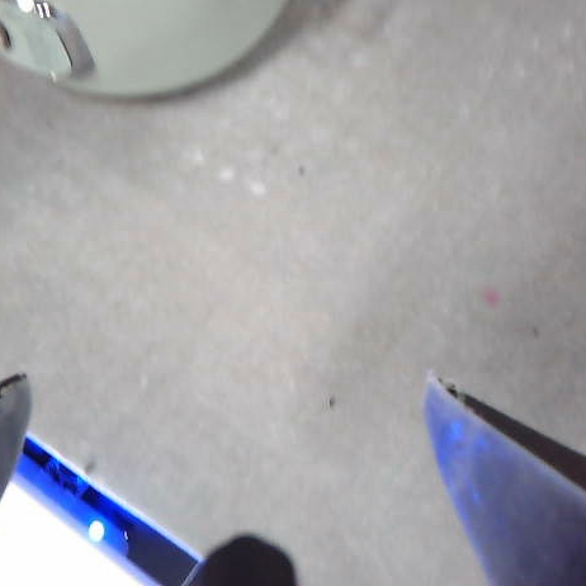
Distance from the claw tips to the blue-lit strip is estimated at 3 inches.
